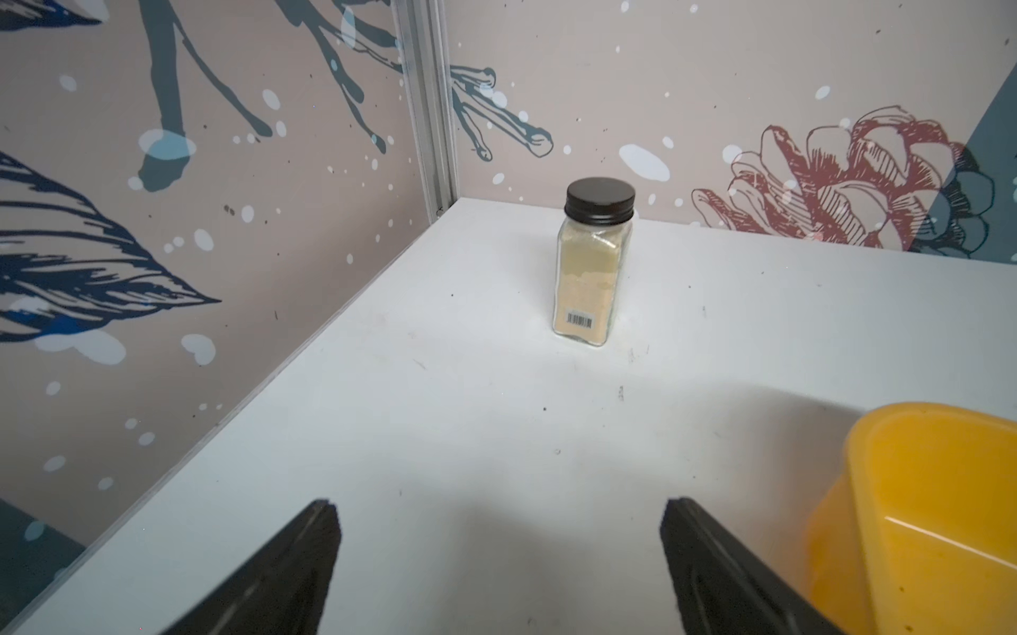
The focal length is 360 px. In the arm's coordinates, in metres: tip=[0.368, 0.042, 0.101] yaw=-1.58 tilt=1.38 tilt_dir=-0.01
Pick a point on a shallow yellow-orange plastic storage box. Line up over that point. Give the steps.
Shallow yellow-orange plastic storage box: at (912, 525)
Where the gripper would land: (510, 620)
Error right in the picture ≈ 0.188 m
Error up in the picture ≈ 0.028 m
Picture right, in the arm's axes = (cos(yaw), sin(yaw)) = (cos(-1.58), sin(-1.58)) = (-0.009, -1.000)
Picture up, in the arm's axes = (-sin(yaw), cos(yaw)) = (1.000, -0.009)
Move = error right × picture right + error up × picture up = 0.188 × (-0.009, -1.000) + 0.028 × (1.000, -0.009) = (0.026, -0.188) m
New position = tip + move = (0.368, 0.042) + (0.026, -0.188) = (0.394, -0.146) m
Length of the move = √(0.026² + (-0.188)²) = 0.190 m
Lined up before the move (within 0.02 m)? 0.190 ≥ 0.02, so no
